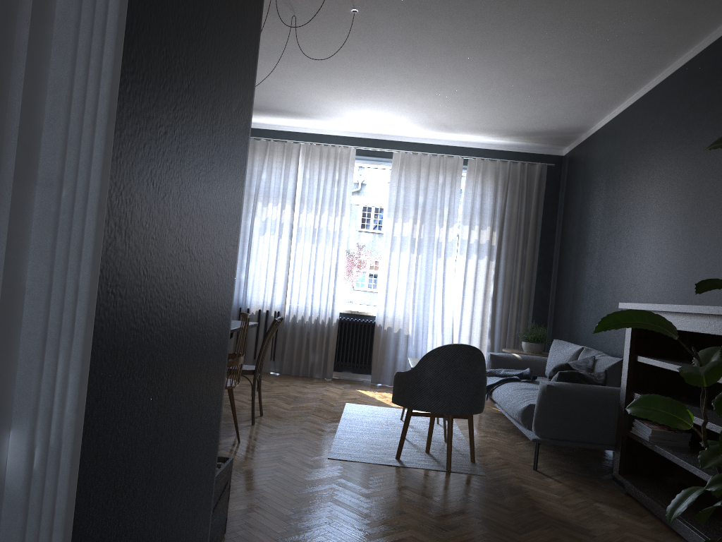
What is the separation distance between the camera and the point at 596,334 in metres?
5.81

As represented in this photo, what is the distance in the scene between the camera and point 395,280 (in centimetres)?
742

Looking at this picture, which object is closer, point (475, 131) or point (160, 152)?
point (160, 152)

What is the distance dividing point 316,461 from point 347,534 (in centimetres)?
114

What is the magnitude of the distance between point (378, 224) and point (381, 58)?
9.50ft

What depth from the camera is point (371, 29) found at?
181 inches

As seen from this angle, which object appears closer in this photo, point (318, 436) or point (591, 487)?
point (591, 487)

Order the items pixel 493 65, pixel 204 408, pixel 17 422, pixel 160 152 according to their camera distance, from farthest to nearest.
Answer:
pixel 493 65, pixel 204 408, pixel 160 152, pixel 17 422

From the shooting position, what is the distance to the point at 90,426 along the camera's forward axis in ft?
3.58

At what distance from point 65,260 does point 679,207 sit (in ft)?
14.6

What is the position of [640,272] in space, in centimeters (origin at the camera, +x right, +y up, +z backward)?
(221, 7, -495)

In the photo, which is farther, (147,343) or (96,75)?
(147,343)

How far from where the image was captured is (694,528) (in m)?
3.03

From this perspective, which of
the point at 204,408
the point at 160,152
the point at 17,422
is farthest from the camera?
the point at 204,408

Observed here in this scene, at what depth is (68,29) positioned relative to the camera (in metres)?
0.86

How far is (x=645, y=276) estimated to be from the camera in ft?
15.9

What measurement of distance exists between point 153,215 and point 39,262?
1.44 ft

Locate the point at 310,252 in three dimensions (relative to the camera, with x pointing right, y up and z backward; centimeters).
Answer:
(-60, 34, -746)

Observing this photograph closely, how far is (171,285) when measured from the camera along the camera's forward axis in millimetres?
1437

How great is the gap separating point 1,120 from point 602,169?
19.9 ft

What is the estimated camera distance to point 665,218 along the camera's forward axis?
460cm

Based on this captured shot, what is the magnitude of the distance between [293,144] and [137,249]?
6.51 m

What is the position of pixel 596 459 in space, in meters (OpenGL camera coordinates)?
(1.75, -1.33, -4.66)
